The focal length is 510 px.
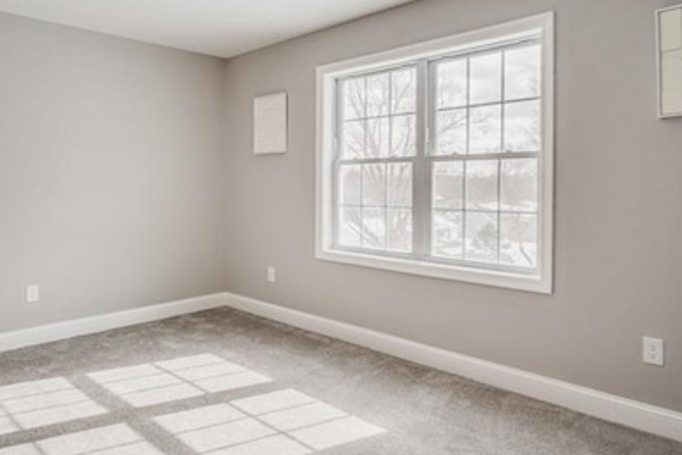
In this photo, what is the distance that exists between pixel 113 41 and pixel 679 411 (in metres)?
4.75

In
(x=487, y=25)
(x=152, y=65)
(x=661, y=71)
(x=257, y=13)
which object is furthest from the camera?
(x=152, y=65)

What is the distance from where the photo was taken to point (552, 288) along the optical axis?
3.00 meters

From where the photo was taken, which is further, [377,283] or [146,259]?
[146,259]

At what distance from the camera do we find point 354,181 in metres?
4.25

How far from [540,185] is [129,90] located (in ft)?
11.5

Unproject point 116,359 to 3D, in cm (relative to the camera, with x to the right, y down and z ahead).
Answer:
(-163, 95, 364)

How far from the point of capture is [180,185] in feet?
16.0

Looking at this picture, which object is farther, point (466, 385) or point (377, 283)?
point (377, 283)

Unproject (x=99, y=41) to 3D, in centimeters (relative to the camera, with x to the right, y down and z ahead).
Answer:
(-207, -160, 420)

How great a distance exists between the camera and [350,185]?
4.28 meters

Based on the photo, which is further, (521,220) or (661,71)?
(521,220)

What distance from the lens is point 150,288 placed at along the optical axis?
469 cm

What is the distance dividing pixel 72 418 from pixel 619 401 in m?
2.90

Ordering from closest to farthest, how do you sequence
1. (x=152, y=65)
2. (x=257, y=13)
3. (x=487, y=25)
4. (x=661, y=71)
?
(x=661, y=71) → (x=487, y=25) → (x=257, y=13) → (x=152, y=65)

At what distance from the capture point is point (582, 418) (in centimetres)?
282

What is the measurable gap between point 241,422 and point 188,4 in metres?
2.84

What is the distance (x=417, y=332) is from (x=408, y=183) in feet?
3.59

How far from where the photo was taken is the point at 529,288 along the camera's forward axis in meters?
3.08

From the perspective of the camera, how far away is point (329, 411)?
287 centimetres

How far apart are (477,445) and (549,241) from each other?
3.96 ft

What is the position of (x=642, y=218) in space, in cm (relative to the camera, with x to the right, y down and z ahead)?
(155, -5, 269)

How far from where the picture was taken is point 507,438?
2.59 meters
